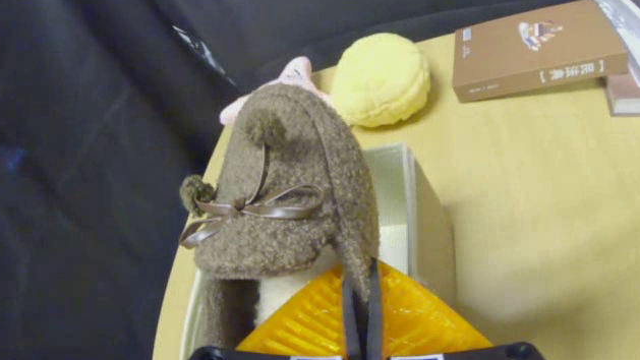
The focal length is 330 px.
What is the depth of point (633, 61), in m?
0.331
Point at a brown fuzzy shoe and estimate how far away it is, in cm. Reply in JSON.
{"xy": [279, 216], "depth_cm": 13.4}
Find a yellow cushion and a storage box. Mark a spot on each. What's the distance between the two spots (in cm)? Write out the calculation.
Yellow cushion: pixel (383, 71), depth ≈ 45.7 cm
Storage box: pixel (414, 251), depth ≈ 19.5 cm
Difference across the image ≈ 18.8 cm
Depth difference = 45.7 − 19.5 = 26.2 cm
Total distance = √(difference across the image² + depth difference²) = √(18.8² + 26.2²) = 32.2 cm
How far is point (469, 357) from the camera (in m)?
0.063
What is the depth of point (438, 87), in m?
0.523
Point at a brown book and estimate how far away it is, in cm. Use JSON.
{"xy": [555, 46], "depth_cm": 40.8}
